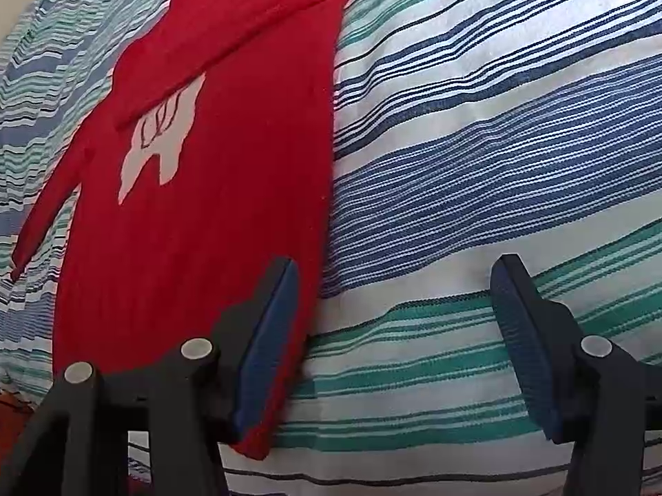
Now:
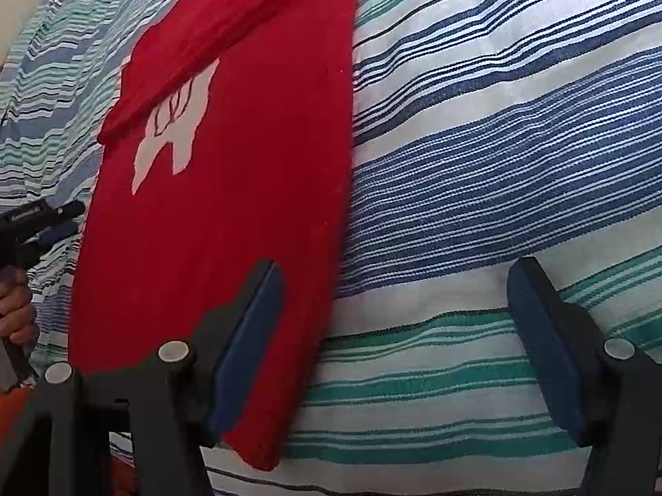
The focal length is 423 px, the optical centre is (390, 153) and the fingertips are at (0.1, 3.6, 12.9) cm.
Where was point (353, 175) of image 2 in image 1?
[333, 186]
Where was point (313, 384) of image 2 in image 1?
[300, 378]
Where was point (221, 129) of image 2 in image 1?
[207, 142]
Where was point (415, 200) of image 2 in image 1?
[386, 207]
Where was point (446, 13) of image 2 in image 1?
[419, 37]
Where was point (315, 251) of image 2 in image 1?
[303, 255]
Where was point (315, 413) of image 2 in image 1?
[300, 405]
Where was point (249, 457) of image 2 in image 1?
[245, 448]
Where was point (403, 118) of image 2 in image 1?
[377, 134]
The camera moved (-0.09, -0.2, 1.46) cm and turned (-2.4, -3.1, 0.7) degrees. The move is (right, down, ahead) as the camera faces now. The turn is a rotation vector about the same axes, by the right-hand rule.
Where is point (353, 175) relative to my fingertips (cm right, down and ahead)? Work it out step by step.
Same point in image 1: (333, 186)
Lens distortion: small
Corrected for the turn = (333, 186) rotated by (2.4, 3.1, -0.7) degrees = (357, 169)
Shift in y = 169 - 175 = -6 px, too small to triangulate
Depth by eye ≈ 15.4 cm
Right of the camera = (x - centre x) * depth / focal length = (353 - 390) * 15.4 / 423 = -1.3 cm
Down from the camera = (y - centre y) * depth / focal length = (175 - 153) * 15.4 / 423 = 0.8 cm
Offset = (right, down, depth) - fingertips = (-1.3, 0.8, 15.4) - (0.1, 3.6, 12.9) = (-1.4, -2.8, 2.5) cm
Between the fingers? no
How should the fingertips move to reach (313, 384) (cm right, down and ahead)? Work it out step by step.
Same point in image 1: (300, 378)
Lens distortion: noticeable, but triangulation still works here
Corrected for the turn = (300, 378) rotated by (2.4, 3.1, -0.7) degrees = (328, 355)
Shift in y = 355 - 384 = -29 px
Pixels from centre = 355 - 153 = 202 px
Depth = (focal length * move down - pixels from centre * move ahead) / shift = (423 * (-0.2) - 202 * 1.46) / (-29) = (-84.6 - 294.92) / (-29) = -379.52 / (-29) = 13.1 cm
Right of the camera ≈ -2.7 cm
Down from the camera ≈ 8.1 cm
Offset = (right, down, depth) - fingertips = (-2.7, 8.1, 13.1) - (0.1, 3.6, 12.9) = (-2.8, 4.5, 0.2) cm
Between the fingers? no
